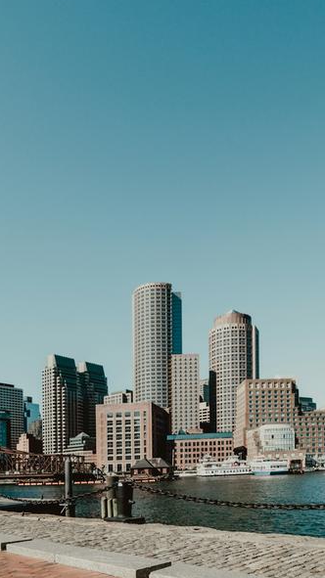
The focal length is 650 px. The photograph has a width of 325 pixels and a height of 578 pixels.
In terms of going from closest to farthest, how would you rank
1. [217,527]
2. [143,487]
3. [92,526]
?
[92,526] → [143,487] → [217,527]

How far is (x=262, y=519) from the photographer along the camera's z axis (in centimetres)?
5503

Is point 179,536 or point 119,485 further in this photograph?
point 119,485

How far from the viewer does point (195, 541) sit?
47.1 feet

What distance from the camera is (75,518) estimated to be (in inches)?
848

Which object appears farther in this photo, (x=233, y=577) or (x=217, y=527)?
(x=217, y=527)

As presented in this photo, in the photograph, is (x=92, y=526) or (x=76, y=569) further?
(x=92, y=526)

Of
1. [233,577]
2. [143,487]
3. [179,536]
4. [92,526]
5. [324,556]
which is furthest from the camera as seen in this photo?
[143,487]

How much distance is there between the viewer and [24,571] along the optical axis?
35.7 feet

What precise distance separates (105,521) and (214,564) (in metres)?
9.22

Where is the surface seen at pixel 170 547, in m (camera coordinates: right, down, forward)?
(0.17, 5.35, 13.44)

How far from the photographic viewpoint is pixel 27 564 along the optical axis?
454 inches

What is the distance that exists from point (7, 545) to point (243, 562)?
493 cm

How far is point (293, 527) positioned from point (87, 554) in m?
41.1

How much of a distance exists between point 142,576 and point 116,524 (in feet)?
28.9

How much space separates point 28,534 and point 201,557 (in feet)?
20.5

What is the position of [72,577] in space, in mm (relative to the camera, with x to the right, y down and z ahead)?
(-1427, 4603, 10337)

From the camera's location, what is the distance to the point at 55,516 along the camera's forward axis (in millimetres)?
22780

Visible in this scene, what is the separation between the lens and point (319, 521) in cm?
5378

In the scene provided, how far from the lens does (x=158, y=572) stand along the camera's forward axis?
9868mm

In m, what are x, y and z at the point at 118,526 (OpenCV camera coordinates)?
(-1.19, 6.53, 17.78)

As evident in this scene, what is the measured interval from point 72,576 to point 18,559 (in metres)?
2.17

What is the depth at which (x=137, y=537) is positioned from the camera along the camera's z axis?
1524 centimetres
